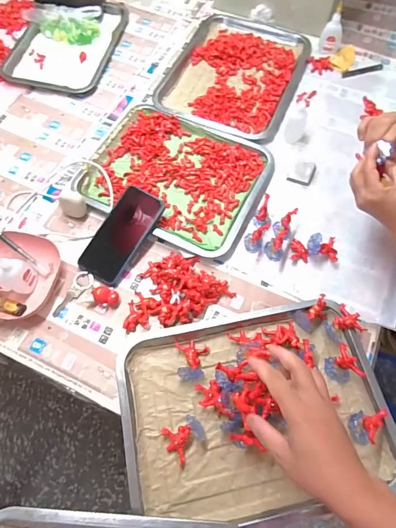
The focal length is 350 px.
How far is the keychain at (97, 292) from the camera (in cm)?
54.4
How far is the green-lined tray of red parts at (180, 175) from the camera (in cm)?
63.4
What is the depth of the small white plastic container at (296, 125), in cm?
65.9
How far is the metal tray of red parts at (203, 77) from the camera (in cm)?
74.8
